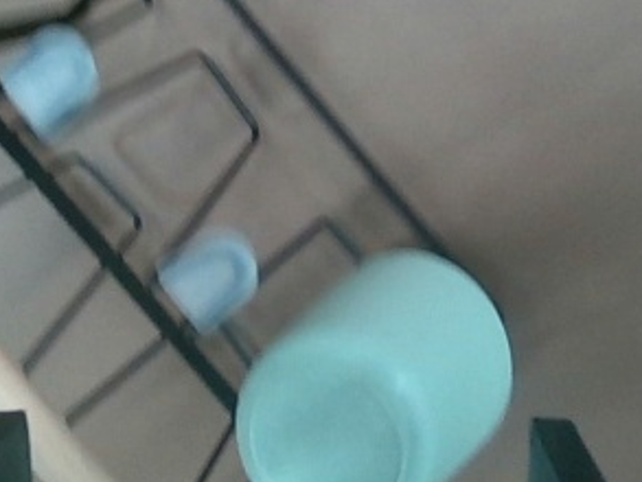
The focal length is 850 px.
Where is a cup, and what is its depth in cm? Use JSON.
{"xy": [382, 391], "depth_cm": 24.0}
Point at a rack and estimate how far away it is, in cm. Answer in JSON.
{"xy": [182, 73], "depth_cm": 37.1}
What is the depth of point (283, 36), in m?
0.36
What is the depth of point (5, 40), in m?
0.33
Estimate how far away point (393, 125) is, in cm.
35.8
